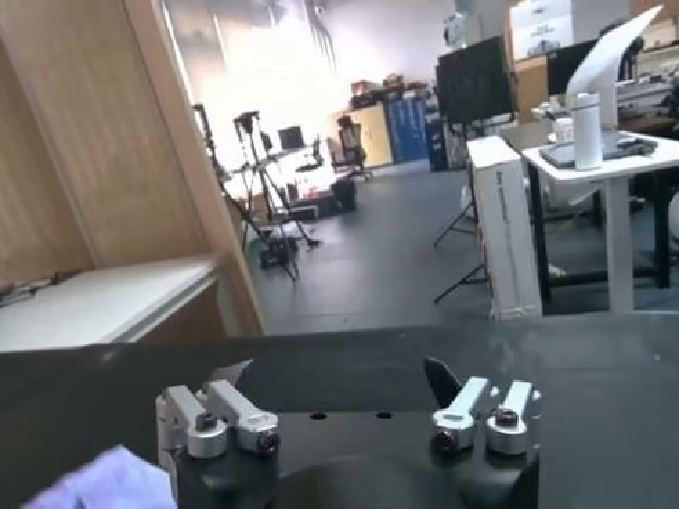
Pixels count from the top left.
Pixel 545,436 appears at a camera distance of 419 millimetres.
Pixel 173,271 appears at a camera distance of 1330 millimetres.
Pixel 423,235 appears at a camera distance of 3809 millimetres.
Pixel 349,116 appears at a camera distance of 6574 millimetres.
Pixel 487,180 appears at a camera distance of 1231 millimetres.
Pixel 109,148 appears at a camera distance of 1624 millimetres.
